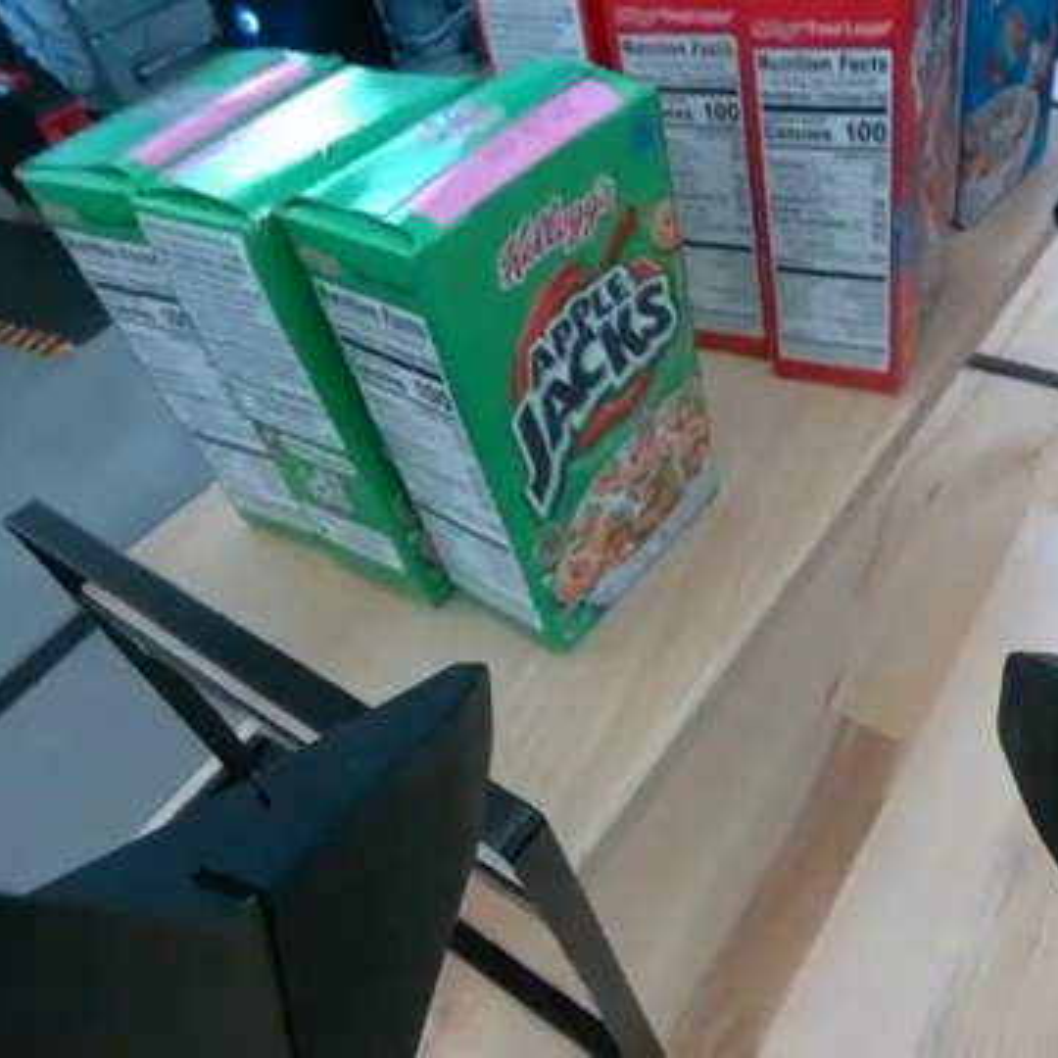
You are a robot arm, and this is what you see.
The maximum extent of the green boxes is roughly 12.9 cm.
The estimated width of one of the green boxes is 8.3 cm.
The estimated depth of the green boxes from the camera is 20.3 cm.
